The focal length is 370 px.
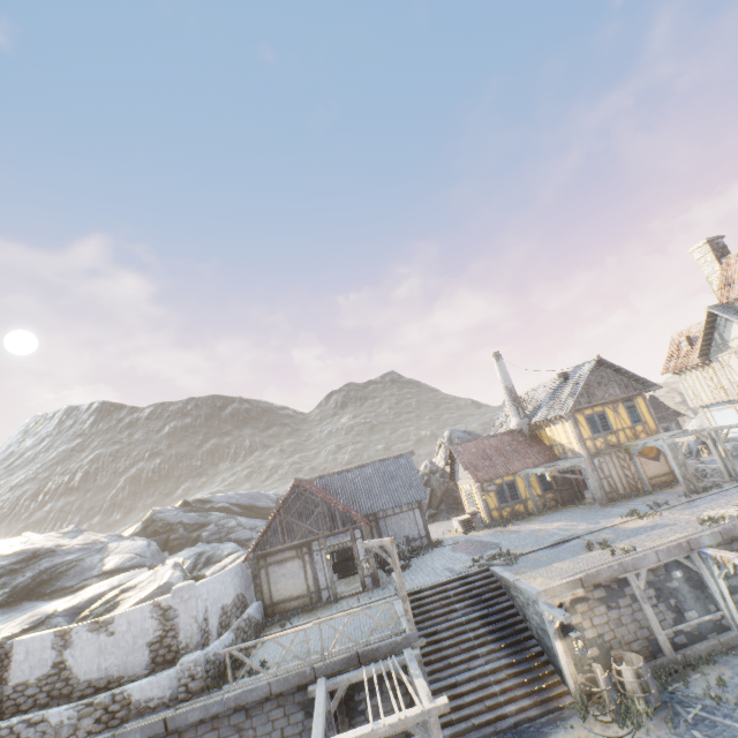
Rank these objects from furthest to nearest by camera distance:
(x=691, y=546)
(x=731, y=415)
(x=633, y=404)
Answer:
(x=731, y=415) > (x=633, y=404) > (x=691, y=546)

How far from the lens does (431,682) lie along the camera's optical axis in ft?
43.0

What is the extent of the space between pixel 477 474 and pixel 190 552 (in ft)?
71.2

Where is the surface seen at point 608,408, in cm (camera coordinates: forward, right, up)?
(2458, 1594, -265)

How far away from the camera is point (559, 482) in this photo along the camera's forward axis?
2553cm

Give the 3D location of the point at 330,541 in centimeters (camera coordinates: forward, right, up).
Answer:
(1855, -194, -866)

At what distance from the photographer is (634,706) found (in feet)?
35.8

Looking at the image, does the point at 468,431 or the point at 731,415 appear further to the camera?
the point at 468,431

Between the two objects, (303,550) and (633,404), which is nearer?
(303,550)

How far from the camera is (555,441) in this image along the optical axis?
26297 millimetres

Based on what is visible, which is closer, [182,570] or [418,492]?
[182,570]

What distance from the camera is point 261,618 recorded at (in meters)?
17.0

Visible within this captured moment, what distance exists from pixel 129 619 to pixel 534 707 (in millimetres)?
13997

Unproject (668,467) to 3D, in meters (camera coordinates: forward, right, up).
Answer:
(23.77, 19.27, -6.35)

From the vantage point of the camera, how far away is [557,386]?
90.5 feet

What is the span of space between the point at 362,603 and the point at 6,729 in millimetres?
11831

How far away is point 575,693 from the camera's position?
39.2 ft

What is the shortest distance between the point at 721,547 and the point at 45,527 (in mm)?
108065

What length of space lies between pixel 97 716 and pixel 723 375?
118ft

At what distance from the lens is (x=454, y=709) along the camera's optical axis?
12.3 meters

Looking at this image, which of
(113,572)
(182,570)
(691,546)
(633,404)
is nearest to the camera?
(691,546)

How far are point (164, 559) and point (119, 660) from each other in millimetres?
16105

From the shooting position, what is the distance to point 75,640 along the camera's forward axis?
41.4 ft
